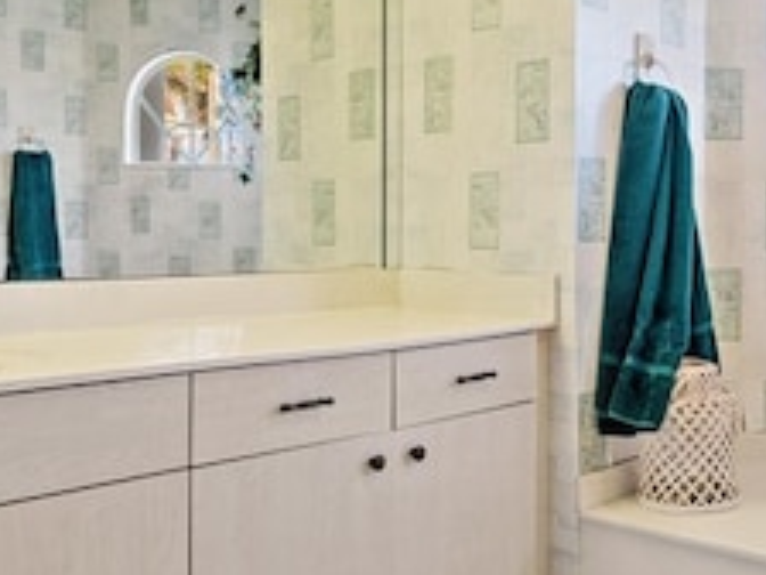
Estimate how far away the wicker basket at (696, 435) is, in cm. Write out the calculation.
Edges: (689, 360), (689, 512)
Actual span ≈ 34.9 cm
Span in pixels = 512 − 360 = 152 px
Focal length ≈ 990 px
Distance from the camera = focal length × actual span ÷ span in pixels = 990 × 34.9 ÷ 152 = 227.3 cm
